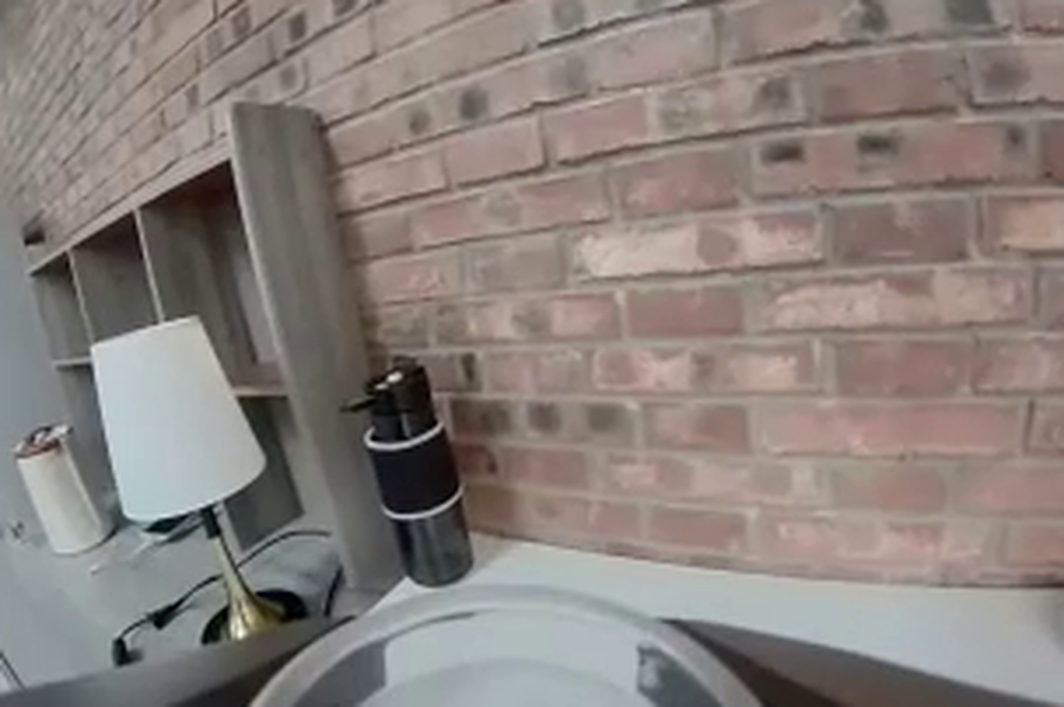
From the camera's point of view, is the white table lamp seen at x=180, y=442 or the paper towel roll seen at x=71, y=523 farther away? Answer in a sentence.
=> Of the two, the paper towel roll seen at x=71, y=523 and the white table lamp seen at x=180, y=442, the farther is the paper towel roll.
